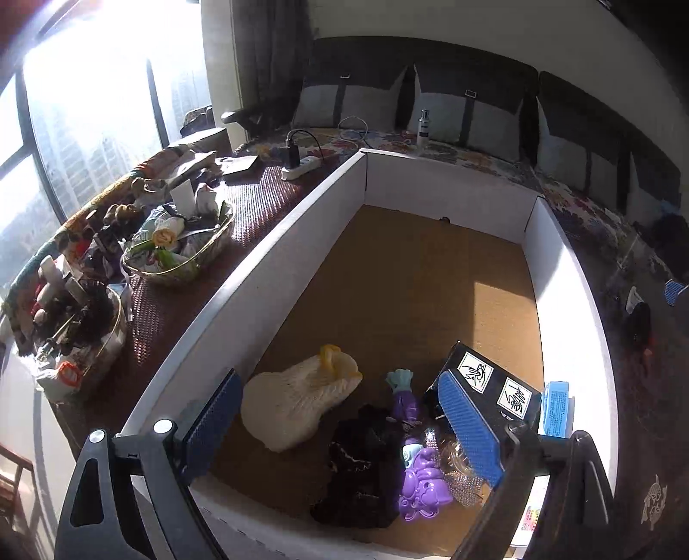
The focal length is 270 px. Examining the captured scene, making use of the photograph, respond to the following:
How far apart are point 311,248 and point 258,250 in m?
0.09

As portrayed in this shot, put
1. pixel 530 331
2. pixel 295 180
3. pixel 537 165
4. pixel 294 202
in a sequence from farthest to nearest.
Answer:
1. pixel 537 165
2. pixel 295 180
3. pixel 294 202
4. pixel 530 331

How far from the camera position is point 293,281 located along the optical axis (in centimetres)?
27.0

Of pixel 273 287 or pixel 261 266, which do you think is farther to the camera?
pixel 273 287

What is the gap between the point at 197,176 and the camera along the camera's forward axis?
0.73 m

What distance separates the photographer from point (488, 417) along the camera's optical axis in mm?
69

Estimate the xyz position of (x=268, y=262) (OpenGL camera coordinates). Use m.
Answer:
(-0.058, 0.030, -0.213)

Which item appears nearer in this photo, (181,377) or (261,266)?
(181,377)

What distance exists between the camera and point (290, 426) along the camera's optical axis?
16.9cm

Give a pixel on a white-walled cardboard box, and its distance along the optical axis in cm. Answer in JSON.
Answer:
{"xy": [301, 207], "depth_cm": 25.3}

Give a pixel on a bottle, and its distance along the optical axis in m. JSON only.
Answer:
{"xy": [423, 127], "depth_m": 0.853}

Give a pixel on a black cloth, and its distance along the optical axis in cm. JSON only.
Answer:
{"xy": [361, 470], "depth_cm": 14.9}

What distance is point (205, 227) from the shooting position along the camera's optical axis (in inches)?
17.91

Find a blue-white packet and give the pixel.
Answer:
(557, 407)

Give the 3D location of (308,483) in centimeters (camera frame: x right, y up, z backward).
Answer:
(-2.3, -14.5, -17.1)

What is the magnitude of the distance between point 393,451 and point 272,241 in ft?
0.62

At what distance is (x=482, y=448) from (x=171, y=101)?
11.226 ft

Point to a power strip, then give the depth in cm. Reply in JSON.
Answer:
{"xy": [301, 166], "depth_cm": 69.1}

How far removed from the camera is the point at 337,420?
20.8 centimetres

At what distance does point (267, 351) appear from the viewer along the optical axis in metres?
0.25

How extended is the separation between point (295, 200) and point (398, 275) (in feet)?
1.27

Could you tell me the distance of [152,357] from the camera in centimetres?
31.9
